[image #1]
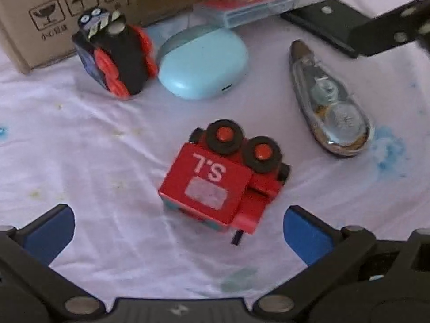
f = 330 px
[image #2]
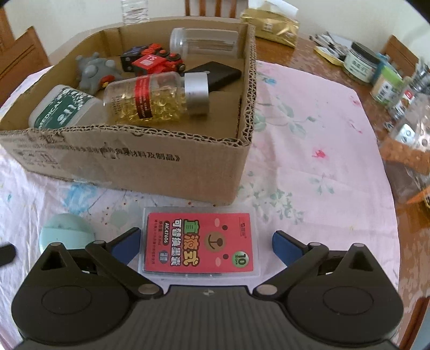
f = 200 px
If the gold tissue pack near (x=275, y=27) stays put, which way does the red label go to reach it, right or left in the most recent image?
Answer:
Right
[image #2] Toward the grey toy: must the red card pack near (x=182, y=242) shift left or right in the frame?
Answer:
Left
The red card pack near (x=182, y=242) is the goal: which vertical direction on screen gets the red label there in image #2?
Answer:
Down
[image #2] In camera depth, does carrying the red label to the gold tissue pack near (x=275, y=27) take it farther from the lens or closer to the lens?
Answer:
Farther
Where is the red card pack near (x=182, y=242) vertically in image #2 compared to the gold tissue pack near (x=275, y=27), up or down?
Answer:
Down
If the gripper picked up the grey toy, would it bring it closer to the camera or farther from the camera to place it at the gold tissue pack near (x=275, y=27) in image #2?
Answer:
Farther
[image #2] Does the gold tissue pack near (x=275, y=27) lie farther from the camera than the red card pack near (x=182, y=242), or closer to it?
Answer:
Farther
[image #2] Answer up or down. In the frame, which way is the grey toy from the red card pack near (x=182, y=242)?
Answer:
Up
